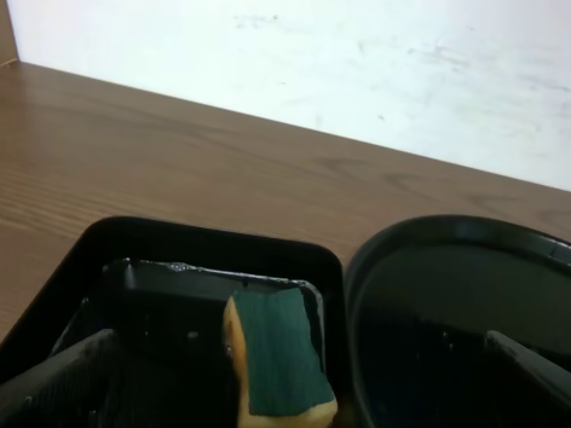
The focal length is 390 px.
- What's the distance to the spot at (482, 253) from the camera position?
A: 0.287 m
B: 0.593 m
C: 0.852 m
D: 0.412 m
- D
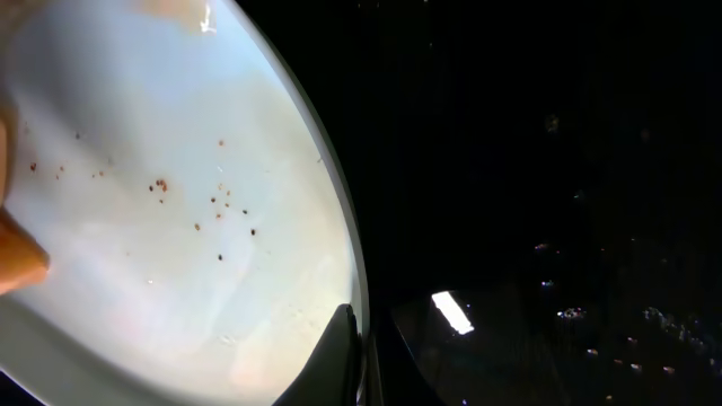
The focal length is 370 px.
- What's the distance to the spot at (19, 320) from the camera position?
A: 0.227 m
B: 0.334 m
C: 0.105 m
D: 0.155 m
- D
